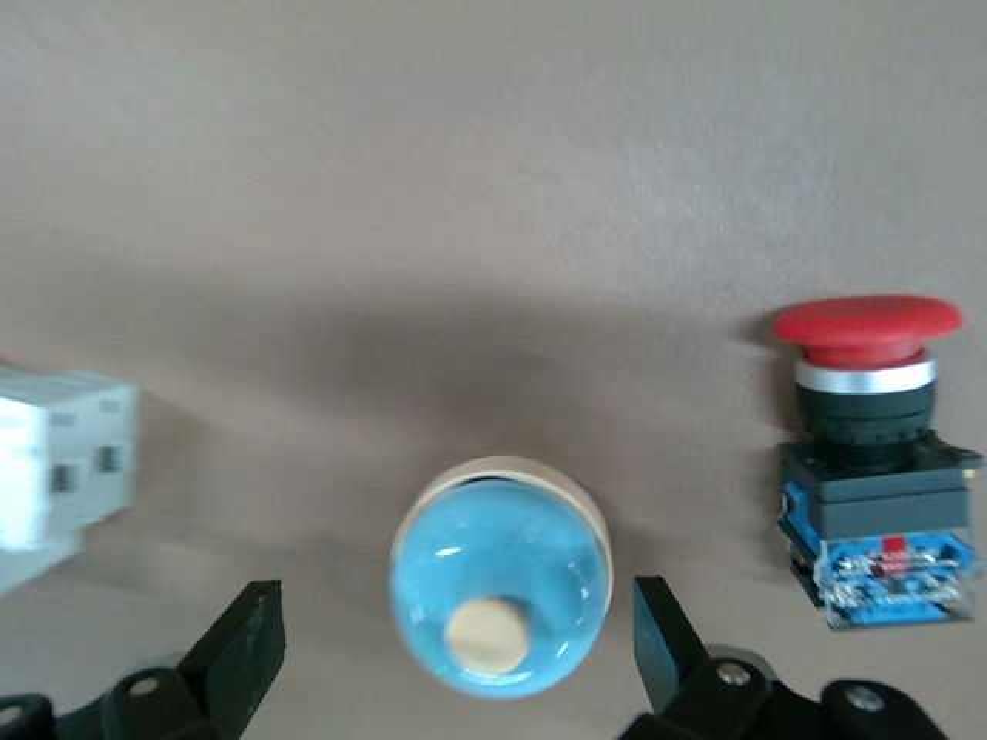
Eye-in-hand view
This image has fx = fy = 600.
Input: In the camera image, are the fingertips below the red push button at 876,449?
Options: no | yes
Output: yes
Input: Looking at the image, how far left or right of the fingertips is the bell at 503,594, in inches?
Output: right by 0.5 in
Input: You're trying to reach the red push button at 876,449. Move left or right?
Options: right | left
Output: right
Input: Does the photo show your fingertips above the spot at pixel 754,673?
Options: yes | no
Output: yes
